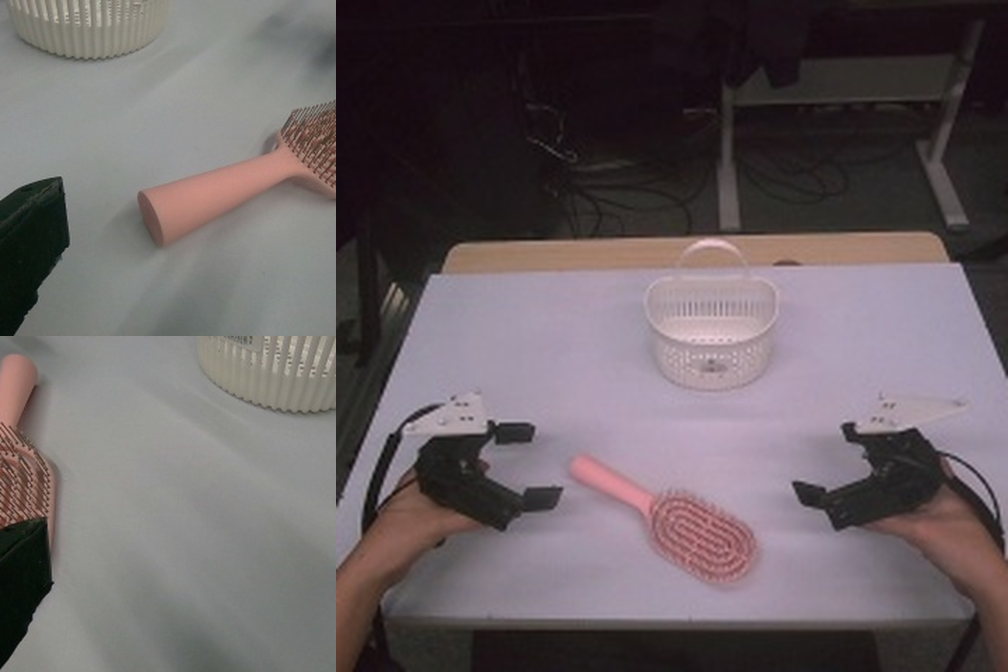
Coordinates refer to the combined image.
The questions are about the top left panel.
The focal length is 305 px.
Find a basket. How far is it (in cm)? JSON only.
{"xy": [90, 24], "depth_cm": 23.2}
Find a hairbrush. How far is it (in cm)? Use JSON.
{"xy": [282, 171], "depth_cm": 19.1}
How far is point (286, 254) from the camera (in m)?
0.177
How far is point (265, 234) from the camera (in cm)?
18.2
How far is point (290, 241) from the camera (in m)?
0.183
